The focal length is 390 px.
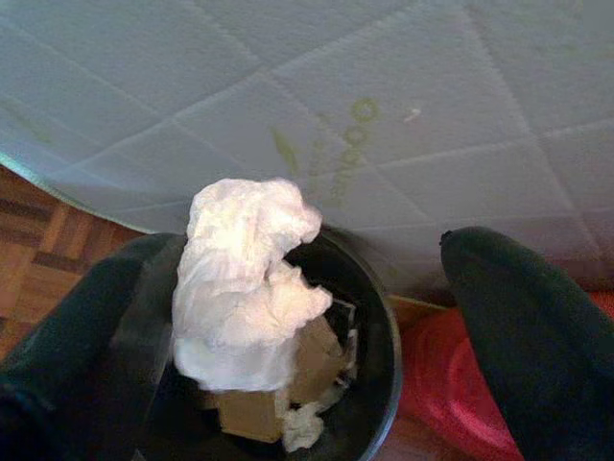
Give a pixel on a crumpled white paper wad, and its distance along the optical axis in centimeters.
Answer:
(245, 283), 9.8 centimeters

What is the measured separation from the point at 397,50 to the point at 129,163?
1.025 feet

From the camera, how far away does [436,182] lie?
0.27 meters

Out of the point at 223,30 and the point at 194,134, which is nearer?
the point at 223,30

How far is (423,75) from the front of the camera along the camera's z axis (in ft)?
0.56

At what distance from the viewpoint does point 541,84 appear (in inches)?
6.36

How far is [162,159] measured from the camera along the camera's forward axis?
353mm

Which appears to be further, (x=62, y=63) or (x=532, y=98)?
(x=62, y=63)

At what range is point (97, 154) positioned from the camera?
379 millimetres

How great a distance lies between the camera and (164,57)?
0.20 meters

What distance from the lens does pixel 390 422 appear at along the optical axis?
0.39m

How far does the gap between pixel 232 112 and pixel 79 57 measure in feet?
0.29

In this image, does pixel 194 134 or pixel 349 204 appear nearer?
pixel 194 134

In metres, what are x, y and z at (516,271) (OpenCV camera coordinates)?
(0.040, 0.009, 0.075)

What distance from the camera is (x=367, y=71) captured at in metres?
0.18

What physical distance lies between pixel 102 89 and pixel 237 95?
0.319ft

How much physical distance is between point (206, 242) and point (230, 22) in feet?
0.39

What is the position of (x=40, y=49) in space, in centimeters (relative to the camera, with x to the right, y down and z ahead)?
(-14.9, -9.9, 21.7)
